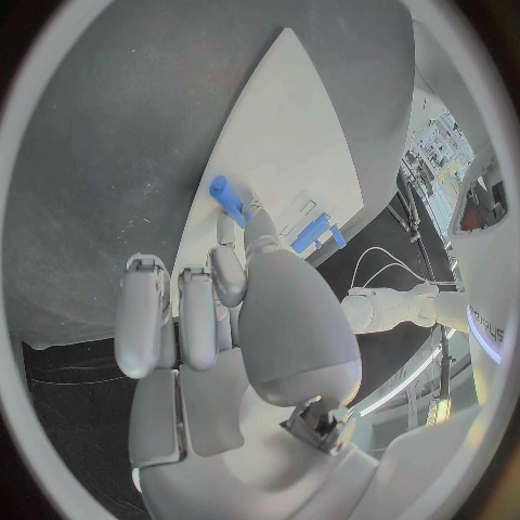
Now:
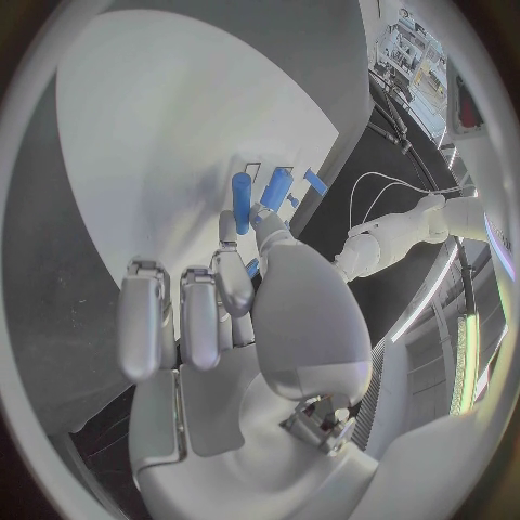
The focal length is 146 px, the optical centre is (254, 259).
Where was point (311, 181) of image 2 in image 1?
[334, 233]
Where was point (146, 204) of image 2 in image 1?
[252, 184]
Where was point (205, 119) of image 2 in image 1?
[306, 159]
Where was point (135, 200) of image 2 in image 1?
[249, 176]
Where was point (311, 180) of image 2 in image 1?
[334, 232]
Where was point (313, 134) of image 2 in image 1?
[348, 199]
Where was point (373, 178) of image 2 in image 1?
[379, 253]
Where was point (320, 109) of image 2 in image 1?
[358, 183]
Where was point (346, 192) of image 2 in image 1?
[353, 257]
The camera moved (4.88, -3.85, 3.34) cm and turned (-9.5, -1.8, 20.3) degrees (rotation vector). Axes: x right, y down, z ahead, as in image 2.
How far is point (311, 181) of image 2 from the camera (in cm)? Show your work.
Match in image 1: (334, 233)
Lens distortion: too large to triangulate
Depth ~ 22.4 cm
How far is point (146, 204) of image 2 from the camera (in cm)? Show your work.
Match in image 1: (252, 184)
Lens distortion: too large to triangulate
Depth ~ 7.5 cm
